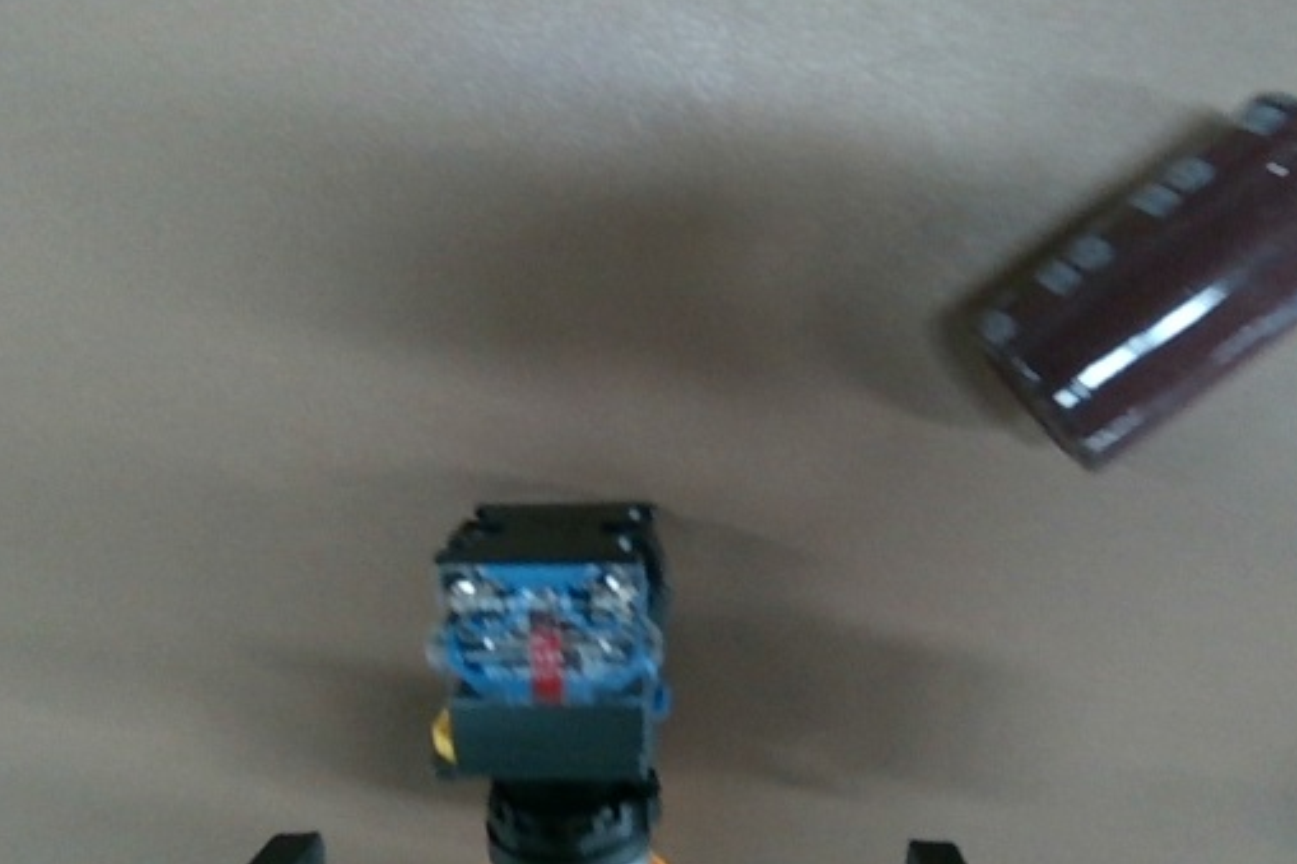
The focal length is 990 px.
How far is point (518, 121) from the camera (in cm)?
15.4
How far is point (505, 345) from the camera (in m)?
0.166
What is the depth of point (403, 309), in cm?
16.4
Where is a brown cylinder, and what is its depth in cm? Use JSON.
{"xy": [1257, 225], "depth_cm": 13.3}
